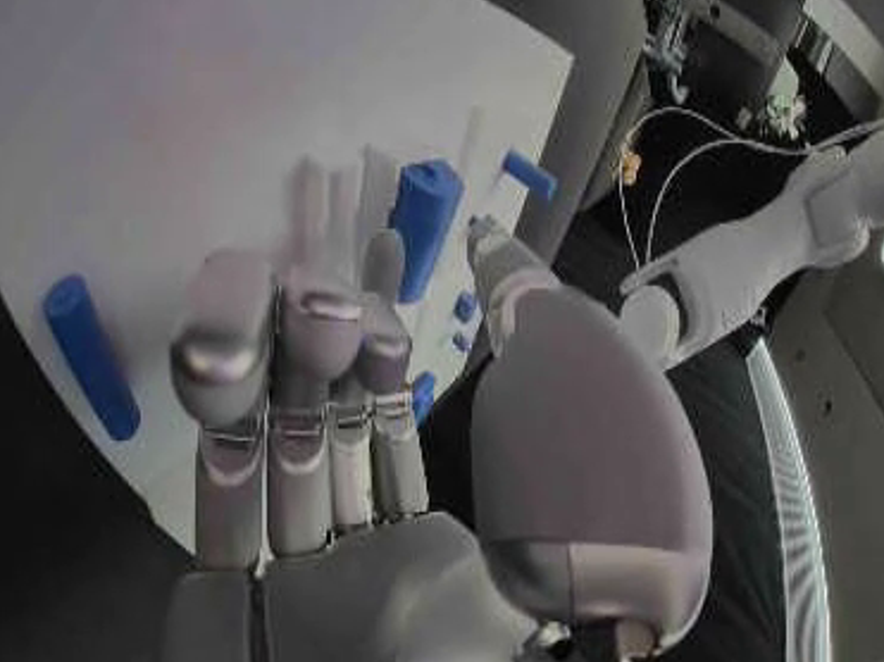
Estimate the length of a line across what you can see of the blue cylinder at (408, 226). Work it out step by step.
Actual size: about 2.8 cm
Endpoints: (389, 219), (443, 239)
Size in pixels = sqrt((443 - 389)^2 + (239 - 219)^2) = 58 px
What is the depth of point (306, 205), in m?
0.125
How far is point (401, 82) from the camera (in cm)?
12.8
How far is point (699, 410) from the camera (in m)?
1.353
